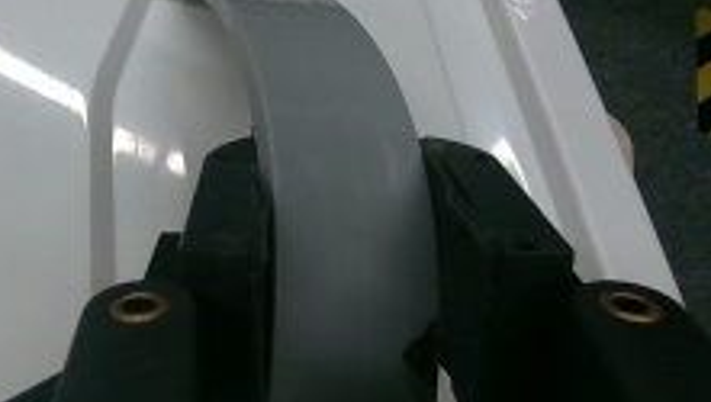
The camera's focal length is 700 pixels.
- 3D distance between the surface at 583,368 and the surface at 657,40: 1.47 m
- depth reading for the surface at 706,184: 1.24 m
- the surface at 526,287 z distance from camera: 0.07 m
- foreground pick, the surface at 657,40 vs the surface at 583,368: the surface at 583,368
- the surface at 558,284 z distance from camera: 0.07 m
